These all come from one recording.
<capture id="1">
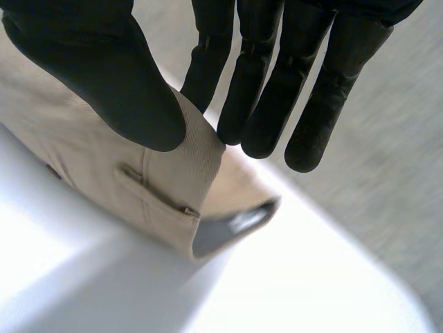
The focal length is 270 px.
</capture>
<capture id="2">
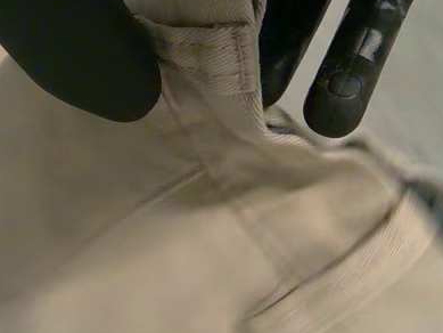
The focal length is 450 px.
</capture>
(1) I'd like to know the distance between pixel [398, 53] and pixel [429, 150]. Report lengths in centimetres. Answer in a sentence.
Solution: Measured point to point, pixel [398, 53] and pixel [429, 150] are 12.9 cm apart.
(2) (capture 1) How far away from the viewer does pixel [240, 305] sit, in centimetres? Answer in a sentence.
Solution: The estimated depth of pixel [240, 305] from the camera is 27.8 cm.
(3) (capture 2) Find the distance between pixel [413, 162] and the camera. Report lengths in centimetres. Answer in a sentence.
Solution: Along the camera's viewing axis, pixel [413, 162] is 57.9 cm out.
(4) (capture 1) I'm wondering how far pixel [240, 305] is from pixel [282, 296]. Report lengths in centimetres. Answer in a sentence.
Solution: Measured point to point, pixel [282, 296] and pixel [240, 305] are 7.3 cm apart.
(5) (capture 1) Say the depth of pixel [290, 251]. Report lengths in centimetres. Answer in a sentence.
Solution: Measured from the camera, pixel [290, 251] is 42.5 cm away.
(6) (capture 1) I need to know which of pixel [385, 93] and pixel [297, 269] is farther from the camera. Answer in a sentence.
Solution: Between pixel [385, 93] and pixel [297, 269], the one lying at greater depth is pixel [385, 93].
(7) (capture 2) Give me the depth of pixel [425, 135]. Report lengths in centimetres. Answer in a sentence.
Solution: Looking through the camera, pixel [425, 135] is about 57.1 cm away.
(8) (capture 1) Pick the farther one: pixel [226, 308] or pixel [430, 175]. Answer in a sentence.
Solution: Looking at pixel [226, 308] and pixel [430, 175], the one further back is pixel [430, 175].
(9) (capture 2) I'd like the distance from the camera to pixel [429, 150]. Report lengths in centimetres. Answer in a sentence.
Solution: Pixel [429, 150] appears at a camera distance of 56.9 cm.
